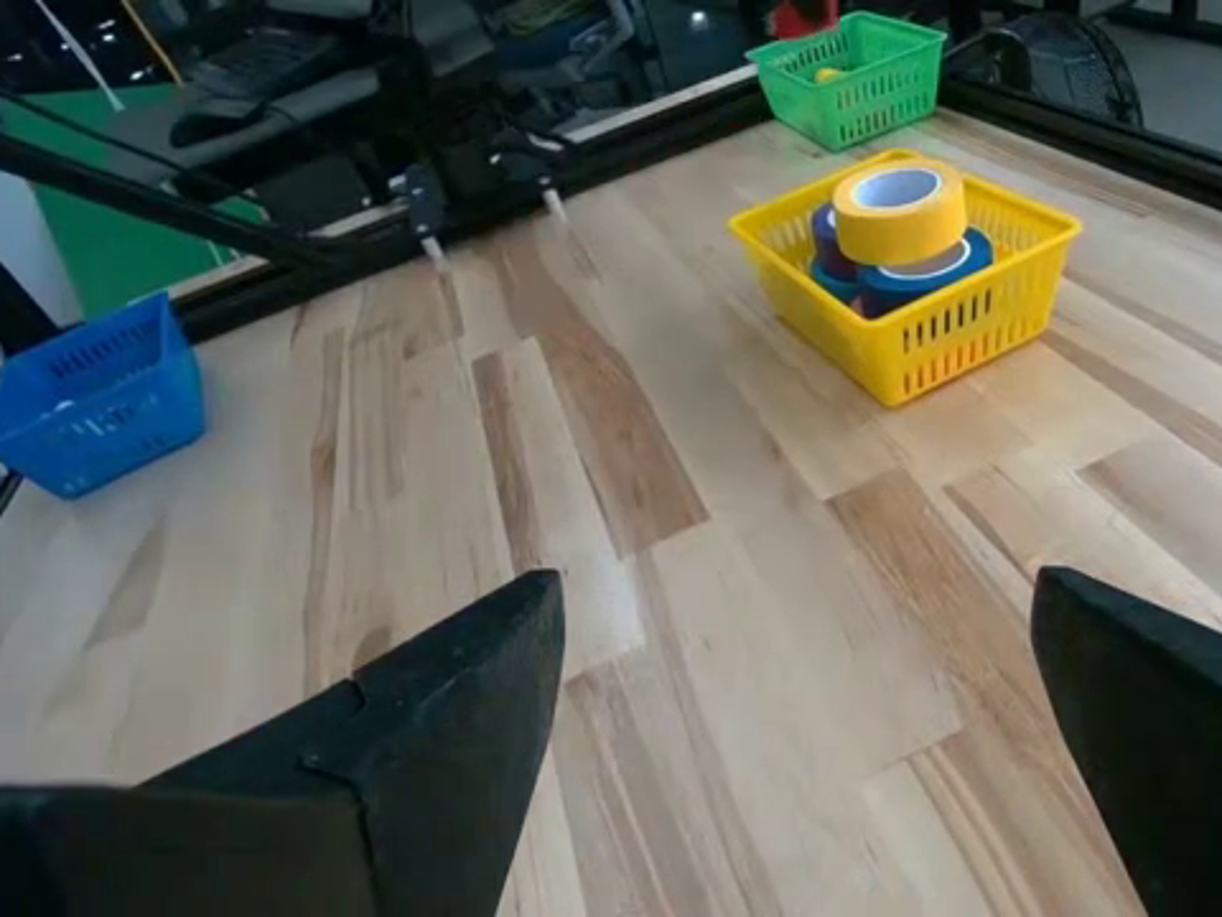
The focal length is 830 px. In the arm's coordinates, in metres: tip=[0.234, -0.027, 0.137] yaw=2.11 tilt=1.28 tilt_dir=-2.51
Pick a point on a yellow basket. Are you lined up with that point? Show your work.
Yellow basket: at (973, 322)
Where the gripper would land if lowered vertically: below the image
Offset right in the image ~ 0.065 m
Offset up in the image ~ 0.247 m
Image right, in the arm's axes = (cos(yaw), sin(yaw)) = (cos(2.11), sin(2.11)) = (-0.513, 0.858)
Image up, in the arm's axes = (-sin(yaw), cos(yaw)) = (-0.858, -0.513)
Move = offset right * image right + offset up * image up = 0.065 * (-0.513, 0.858) + 0.247 * (-0.858, -0.513) = (-0.245, -0.071) m
New position = tip + move = (0.234, -0.027) + (-0.245, -0.071) = (-0.011, -0.098) m
Distance to move = sqrt((-0.245)**2 + (-0.071)**2) = 0.255 m
Lined up (within 0.02 m)? 0.255 >= 0.02, so no
